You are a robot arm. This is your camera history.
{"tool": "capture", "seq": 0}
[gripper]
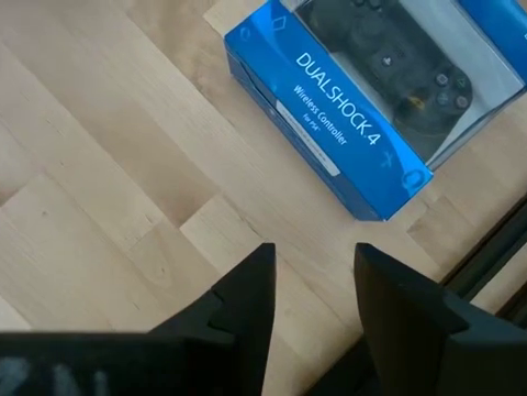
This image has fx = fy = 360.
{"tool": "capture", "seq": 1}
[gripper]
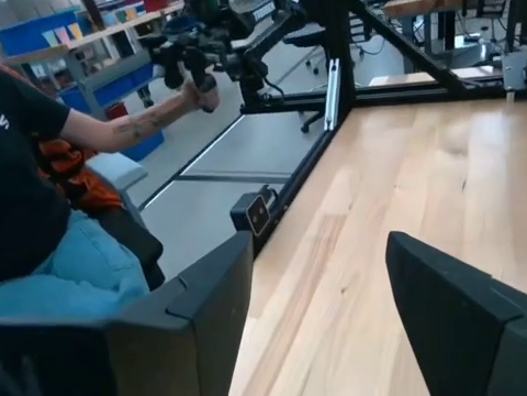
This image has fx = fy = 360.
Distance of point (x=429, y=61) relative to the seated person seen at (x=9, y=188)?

~849 mm

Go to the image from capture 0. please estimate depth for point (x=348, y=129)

250 mm, roughly.

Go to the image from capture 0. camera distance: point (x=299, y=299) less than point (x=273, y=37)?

No.

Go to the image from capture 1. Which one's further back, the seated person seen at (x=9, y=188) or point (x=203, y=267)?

That's the seated person seen at (x=9, y=188).

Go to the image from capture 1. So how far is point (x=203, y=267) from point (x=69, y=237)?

844 mm or so.

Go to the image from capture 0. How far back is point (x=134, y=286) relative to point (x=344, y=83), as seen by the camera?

Point (x=134, y=286) is 62 mm farther back.

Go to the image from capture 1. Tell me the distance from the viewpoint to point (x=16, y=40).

2628 mm, roughly.

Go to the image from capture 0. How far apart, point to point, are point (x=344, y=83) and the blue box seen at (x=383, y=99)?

That's roughly 31 mm.

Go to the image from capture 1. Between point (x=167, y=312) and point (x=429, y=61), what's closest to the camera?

Point (x=167, y=312), I think.

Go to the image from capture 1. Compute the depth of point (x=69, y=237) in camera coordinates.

About 816 mm.

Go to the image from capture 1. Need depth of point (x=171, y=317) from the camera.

62 mm from the camera.

